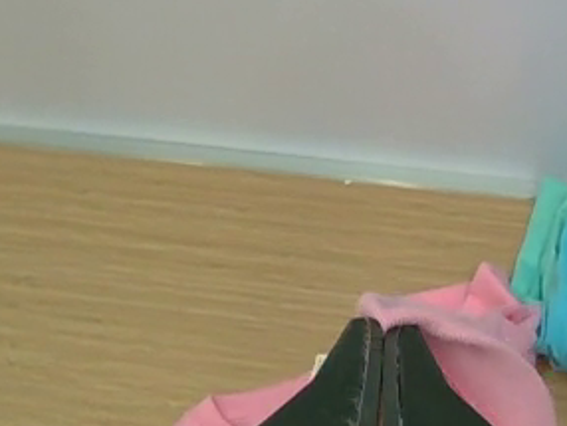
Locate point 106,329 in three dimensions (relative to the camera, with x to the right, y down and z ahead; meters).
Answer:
(-0.155, 0.105, 0.716)

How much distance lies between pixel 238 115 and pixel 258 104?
3.0cm

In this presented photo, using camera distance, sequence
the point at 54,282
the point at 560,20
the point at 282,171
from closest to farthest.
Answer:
the point at 560,20 → the point at 54,282 → the point at 282,171

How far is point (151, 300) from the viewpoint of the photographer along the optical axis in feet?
2.391

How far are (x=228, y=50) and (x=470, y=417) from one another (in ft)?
2.203

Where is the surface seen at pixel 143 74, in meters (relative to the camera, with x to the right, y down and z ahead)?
(-0.133, -0.134, 0.789)

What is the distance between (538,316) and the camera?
60.9 cm

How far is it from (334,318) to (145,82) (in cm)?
30.5

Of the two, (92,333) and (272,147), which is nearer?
(92,333)

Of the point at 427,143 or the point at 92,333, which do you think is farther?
the point at 427,143

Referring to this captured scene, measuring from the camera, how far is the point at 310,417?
94mm

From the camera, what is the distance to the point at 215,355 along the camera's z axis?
68.4cm

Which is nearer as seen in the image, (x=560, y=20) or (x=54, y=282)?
(x=560, y=20)

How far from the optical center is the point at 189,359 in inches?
26.96

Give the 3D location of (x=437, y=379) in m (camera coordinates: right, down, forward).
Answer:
(0.022, 0.023, 0.107)

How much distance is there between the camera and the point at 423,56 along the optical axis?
26.83 inches

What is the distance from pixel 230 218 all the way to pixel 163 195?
0.078 metres

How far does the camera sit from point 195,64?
2.499 feet

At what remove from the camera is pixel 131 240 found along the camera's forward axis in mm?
775

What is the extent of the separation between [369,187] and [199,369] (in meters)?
0.246

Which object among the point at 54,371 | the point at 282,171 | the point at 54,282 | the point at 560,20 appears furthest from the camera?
the point at 282,171

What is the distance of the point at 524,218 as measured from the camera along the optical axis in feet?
2.398

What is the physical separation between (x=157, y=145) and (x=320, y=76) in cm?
21.4
